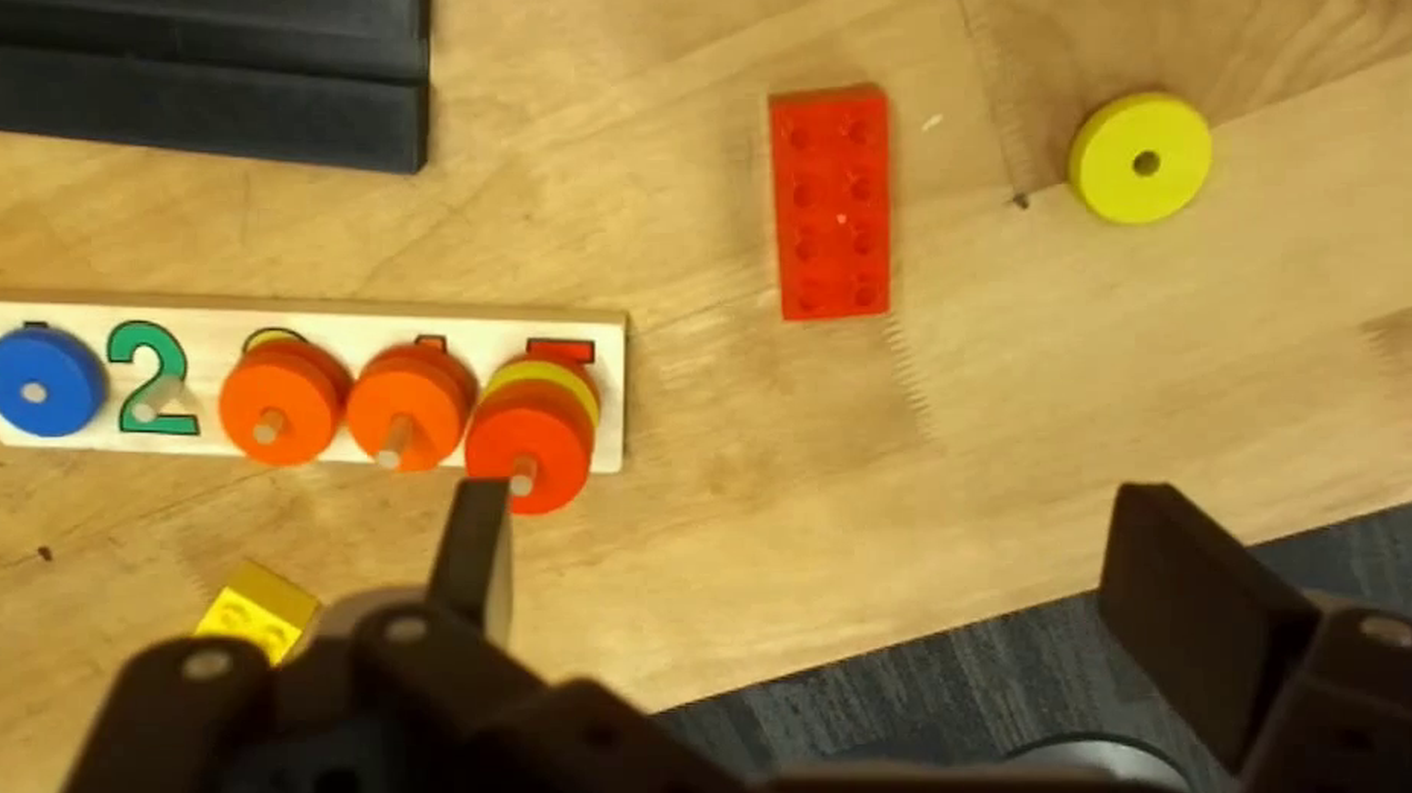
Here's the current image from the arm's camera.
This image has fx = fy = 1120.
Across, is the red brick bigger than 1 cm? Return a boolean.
True

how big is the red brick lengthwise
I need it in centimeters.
~6.5 cm.

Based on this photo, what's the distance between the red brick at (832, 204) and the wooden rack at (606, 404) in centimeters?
~9.4 cm.

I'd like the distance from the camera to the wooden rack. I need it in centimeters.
~35.2 cm.

